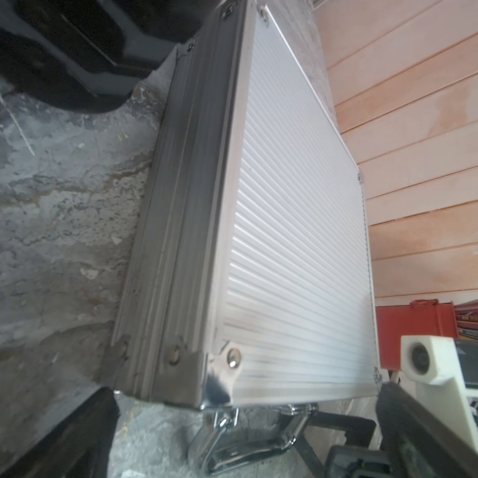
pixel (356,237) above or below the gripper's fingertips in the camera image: above
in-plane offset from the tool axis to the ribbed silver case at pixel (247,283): left: 0.0 inches / up: 1.0 inches
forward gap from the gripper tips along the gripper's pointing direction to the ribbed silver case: 1.1 inches
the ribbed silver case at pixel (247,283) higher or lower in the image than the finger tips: higher
